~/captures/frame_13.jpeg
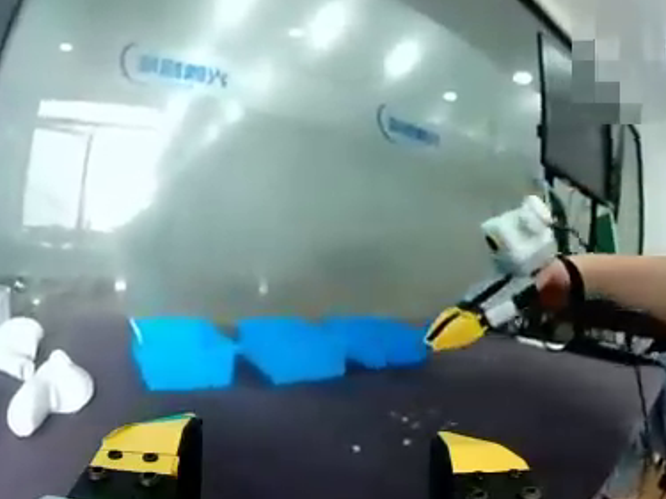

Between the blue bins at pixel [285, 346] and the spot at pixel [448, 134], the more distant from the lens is the spot at pixel [448, 134].
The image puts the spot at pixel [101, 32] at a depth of 57.2 centimetres.
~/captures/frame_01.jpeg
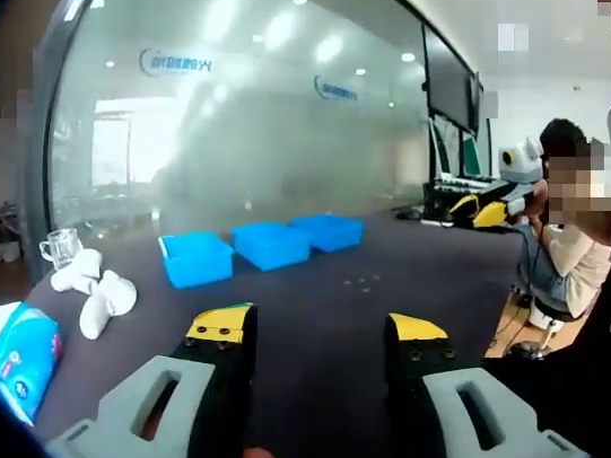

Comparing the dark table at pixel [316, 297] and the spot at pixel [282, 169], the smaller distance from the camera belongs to the dark table at pixel [316, 297].
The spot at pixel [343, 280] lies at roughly 42.7 centimetres from the camera.
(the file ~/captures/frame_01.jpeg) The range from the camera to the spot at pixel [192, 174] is 63.4 centimetres.
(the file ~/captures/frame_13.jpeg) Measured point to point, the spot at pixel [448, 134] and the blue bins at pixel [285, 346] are 90.9 centimetres apart.
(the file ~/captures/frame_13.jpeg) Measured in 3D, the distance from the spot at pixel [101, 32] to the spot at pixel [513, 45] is 153.6 centimetres.
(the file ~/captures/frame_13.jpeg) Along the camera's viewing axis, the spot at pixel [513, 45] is 133.1 centimetres out.
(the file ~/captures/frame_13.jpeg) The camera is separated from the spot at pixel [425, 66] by 104.2 centimetres.
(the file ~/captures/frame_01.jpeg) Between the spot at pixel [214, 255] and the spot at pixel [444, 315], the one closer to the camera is the spot at pixel [444, 315].
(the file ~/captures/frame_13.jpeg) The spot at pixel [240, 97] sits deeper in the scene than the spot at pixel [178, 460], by 67.6 centimetres.
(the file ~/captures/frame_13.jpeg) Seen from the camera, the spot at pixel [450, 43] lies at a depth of 110.1 centimetres.
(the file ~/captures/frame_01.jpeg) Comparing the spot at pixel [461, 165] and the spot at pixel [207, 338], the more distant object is the spot at pixel [461, 165].
